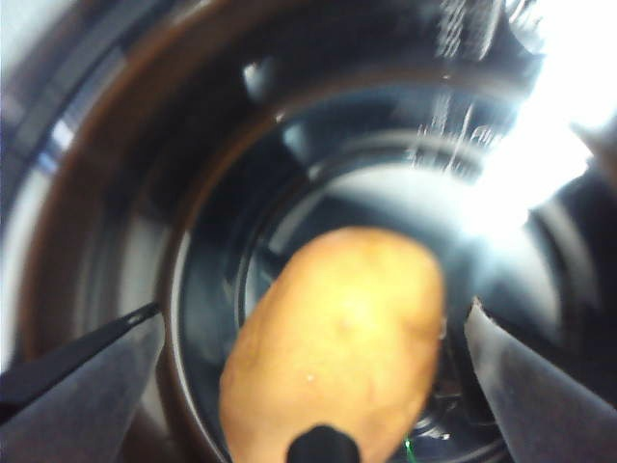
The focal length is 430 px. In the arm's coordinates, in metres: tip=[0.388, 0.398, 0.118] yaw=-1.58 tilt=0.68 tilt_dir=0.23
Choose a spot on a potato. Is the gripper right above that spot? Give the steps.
Potato: pixel (337, 347)
Spot straight below the gripper: (315, 314)
Error right in the image ≈ 0.009 m
Error up in the image ≈ -0.010 m
Image right, in the arm's axes = (cos(yaw), sin(yaw)) = (cos(-1.58), sin(-1.58)) = (-0.009, -1.000)
Image up, in the arm's axes = (-sin(yaw), cos(yaw)) = (1.000, -0.009)
Move = error right * image right + error up * image up = 0.009 * (-0.009, -1.000) + (-0.010) * (1.000, -0.009) = (-0.010, -0.009) m
New position = tip + move = (0.388, 0.398) + (-0.010, -0.009) = (0.378, 0.389) m
Distance to move = sqrt((-0.010)^2 + (-0.009)^2) = 0.013 m
Lined up (within 0.02 m)? 0.013 < 0.02, so yes
